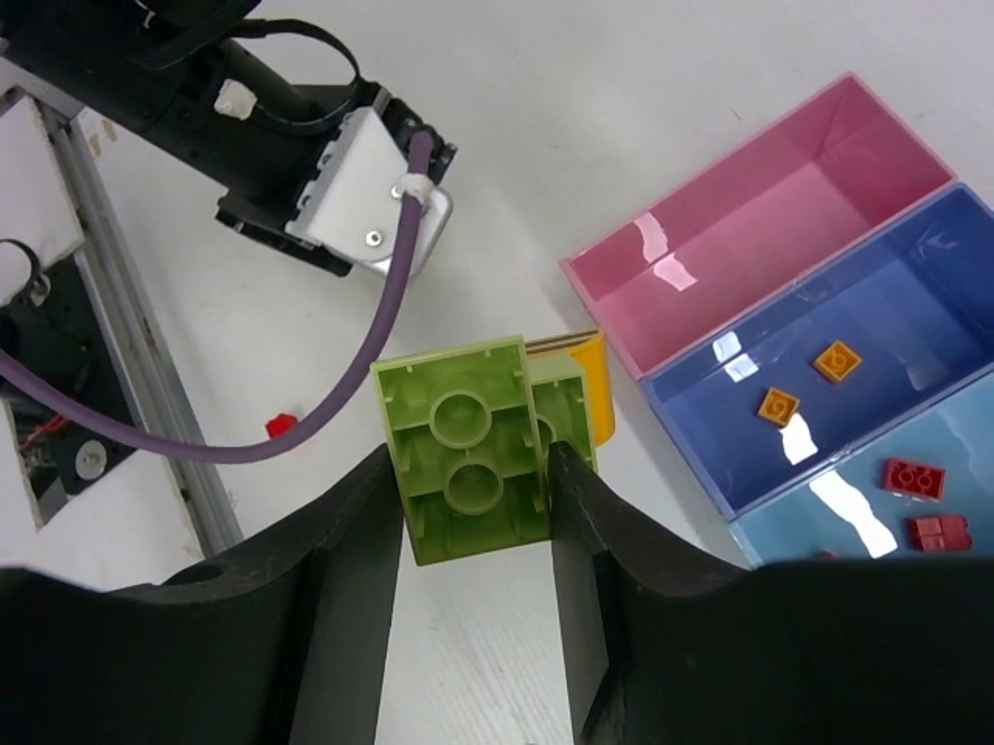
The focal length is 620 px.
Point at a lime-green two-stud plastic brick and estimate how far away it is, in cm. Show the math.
Location: (457, 407)
Opposite edges: (394, 464), (538, 438)
Size in pixels = √((538 − 394)² + (464 − 438)²) = 146 px
Actual size ≈ 3.1 cm
Depth = focal length × actual size / size in pixels = 620 × 3.1 / 146 = 13.2 cm
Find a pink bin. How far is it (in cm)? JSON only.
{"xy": [841, 166], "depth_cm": 33.9}
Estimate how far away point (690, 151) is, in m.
0.38
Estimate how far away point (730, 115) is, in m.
0.38
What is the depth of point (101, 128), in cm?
54.9
